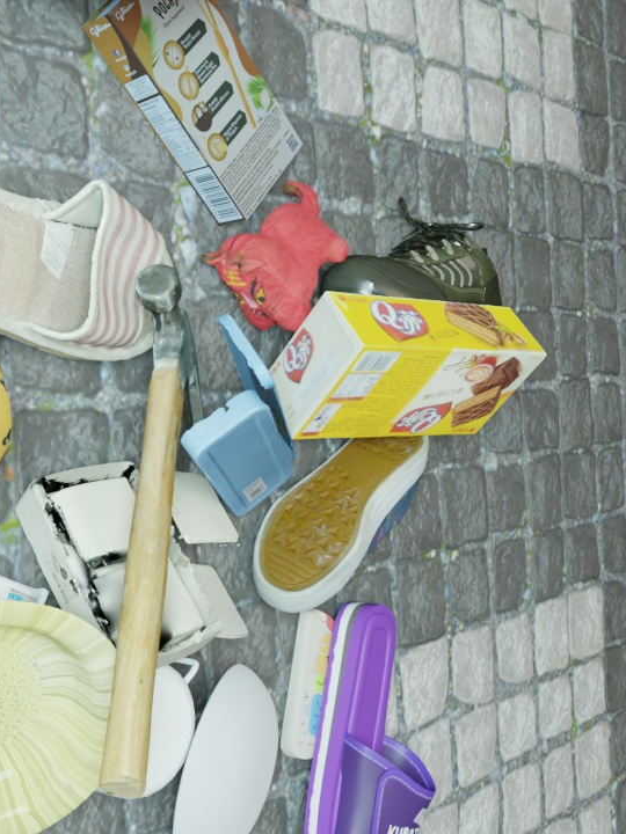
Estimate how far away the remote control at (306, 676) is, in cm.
90.8
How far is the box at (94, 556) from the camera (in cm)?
74.7
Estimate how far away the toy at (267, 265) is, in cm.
84.7
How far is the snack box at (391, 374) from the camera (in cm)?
88.9
